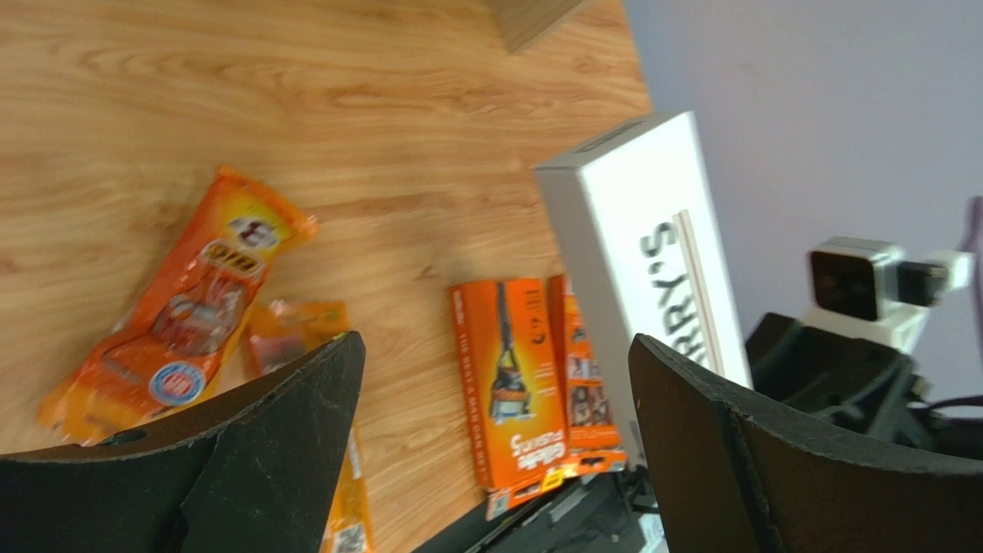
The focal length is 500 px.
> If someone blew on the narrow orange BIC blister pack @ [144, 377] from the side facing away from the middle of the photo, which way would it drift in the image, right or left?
right
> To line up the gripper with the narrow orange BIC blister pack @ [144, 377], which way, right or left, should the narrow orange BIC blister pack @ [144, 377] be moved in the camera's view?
right
